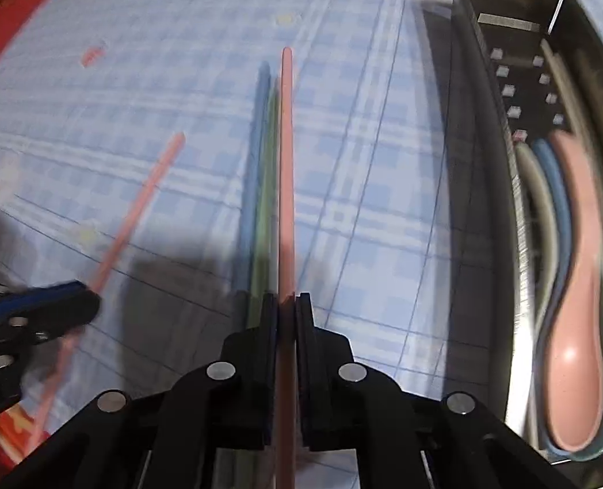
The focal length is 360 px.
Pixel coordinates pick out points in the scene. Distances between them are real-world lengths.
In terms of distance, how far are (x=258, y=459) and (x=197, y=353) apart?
0.057 meters

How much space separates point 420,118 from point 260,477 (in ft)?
0.631

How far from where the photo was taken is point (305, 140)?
177 millimetres

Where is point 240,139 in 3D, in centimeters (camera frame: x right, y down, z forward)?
(-3.3, -5.7, 18.4)

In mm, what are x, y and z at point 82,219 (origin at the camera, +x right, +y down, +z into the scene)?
(-133, -13, 186)

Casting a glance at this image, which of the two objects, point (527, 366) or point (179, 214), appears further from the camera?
point (179, 214)

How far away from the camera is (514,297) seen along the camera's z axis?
0.104 meters

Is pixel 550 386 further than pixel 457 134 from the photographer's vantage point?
No

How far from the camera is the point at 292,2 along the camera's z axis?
214 mm

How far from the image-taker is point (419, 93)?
0.577 ft

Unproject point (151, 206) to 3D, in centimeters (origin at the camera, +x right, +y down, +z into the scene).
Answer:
(-8.2, -2.0, 18.1)

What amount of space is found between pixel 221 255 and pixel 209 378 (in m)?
0.093

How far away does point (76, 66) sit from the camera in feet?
0.778

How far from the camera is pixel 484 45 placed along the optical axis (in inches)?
5.23

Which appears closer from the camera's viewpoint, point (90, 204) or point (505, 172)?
point (505, 172)

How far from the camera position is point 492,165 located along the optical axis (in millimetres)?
147

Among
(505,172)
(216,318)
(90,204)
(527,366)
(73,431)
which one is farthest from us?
(90,204)

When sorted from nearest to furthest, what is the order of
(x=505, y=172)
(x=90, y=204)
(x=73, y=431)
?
(x=73, y=431)
(x=505, y=172)
(x=90, y=204)

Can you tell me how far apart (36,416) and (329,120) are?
250mm

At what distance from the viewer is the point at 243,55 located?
203 millimetres

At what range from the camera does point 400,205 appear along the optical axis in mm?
160

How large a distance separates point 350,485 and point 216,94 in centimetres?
22.1

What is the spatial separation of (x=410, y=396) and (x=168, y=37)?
27.5 centimetres
